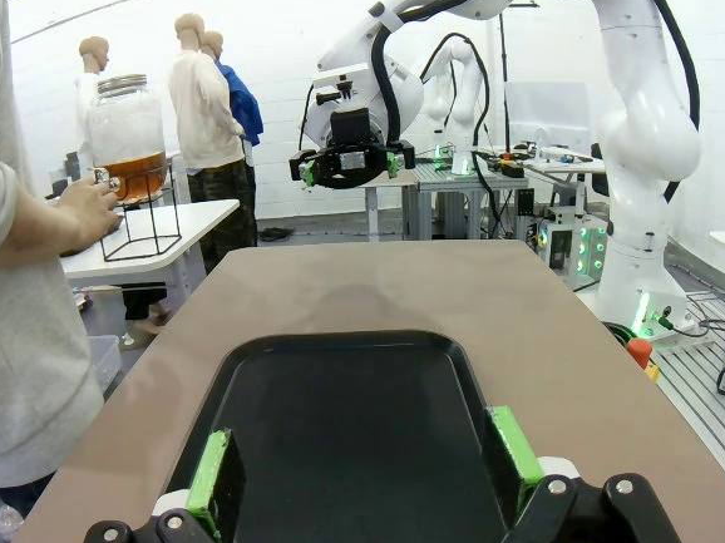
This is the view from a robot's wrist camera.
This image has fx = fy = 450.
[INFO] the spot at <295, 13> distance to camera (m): 3.58
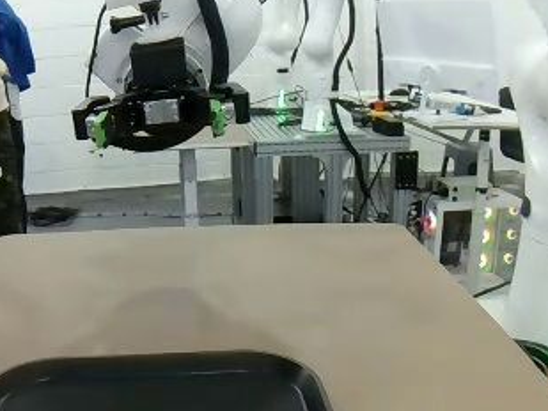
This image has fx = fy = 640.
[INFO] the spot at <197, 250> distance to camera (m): 0.80
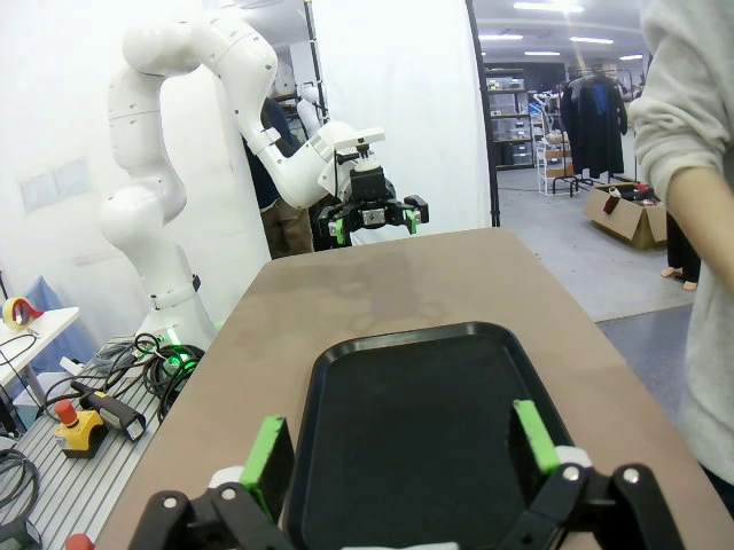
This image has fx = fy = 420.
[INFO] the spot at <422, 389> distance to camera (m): 0.45
